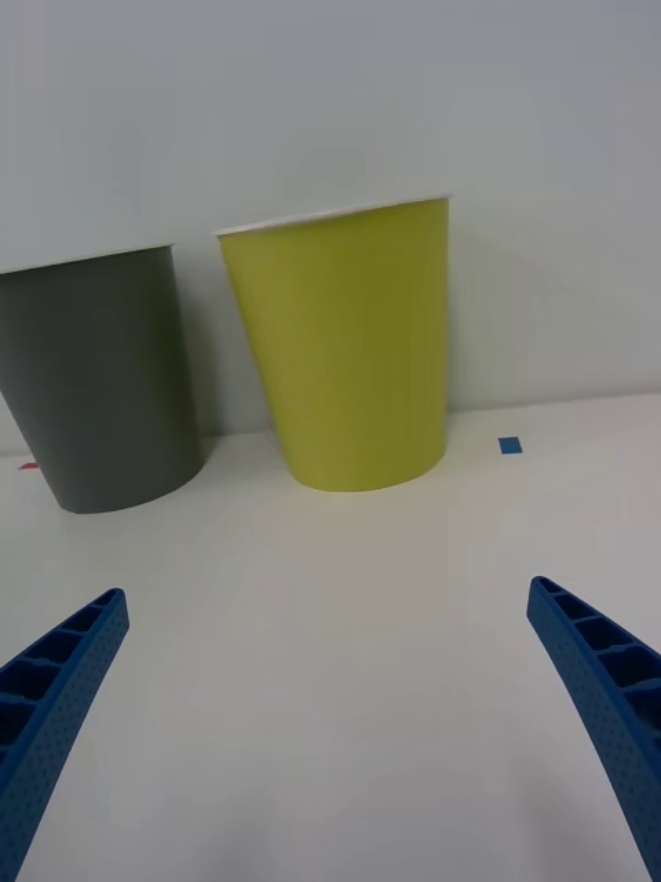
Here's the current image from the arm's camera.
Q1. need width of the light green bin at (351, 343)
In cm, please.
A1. ~17.1 cm

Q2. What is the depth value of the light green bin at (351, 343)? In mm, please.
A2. ~427 mm

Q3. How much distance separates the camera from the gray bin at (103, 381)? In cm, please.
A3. ~47.7 cm

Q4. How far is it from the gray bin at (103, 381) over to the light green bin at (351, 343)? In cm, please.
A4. ~22.4 cm

